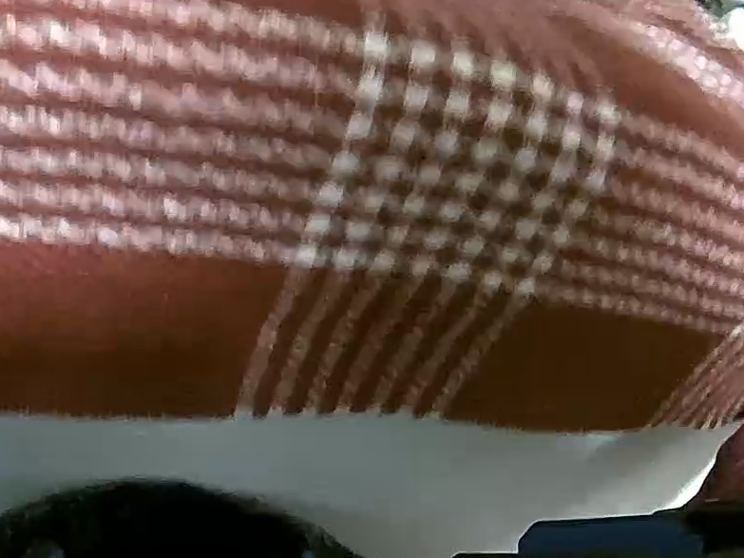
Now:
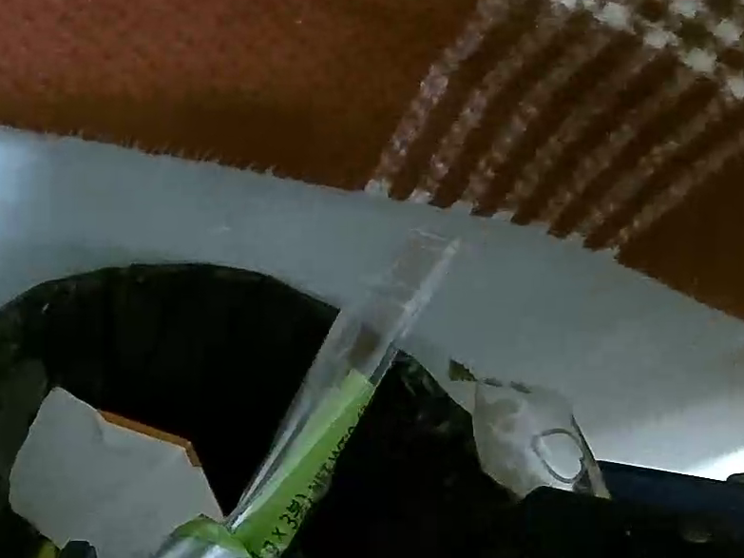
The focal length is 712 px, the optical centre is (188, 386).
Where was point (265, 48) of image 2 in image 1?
[144, 339]
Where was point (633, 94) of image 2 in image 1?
[415, 306]
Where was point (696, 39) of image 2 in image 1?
[451, 258]
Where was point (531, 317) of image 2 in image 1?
[404, 470]
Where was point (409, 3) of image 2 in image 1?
[236, 292]
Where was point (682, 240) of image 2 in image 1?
[488, 392]
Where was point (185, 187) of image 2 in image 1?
[104, 425]
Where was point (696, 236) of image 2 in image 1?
[498, 387]
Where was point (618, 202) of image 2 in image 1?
[427, 379]
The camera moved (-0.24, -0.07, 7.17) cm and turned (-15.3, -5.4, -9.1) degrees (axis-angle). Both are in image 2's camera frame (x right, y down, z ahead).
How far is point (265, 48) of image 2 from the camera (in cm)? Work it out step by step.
In image 1: (144, 339)
Lens distortion: too large to triangulate
Depth by eye ≈ 14.0 cm
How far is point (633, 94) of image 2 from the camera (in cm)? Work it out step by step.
In image 1: (415, 306)
Lens distortion: too large to triangulate
Depth by eye ≈ 13.3 cm
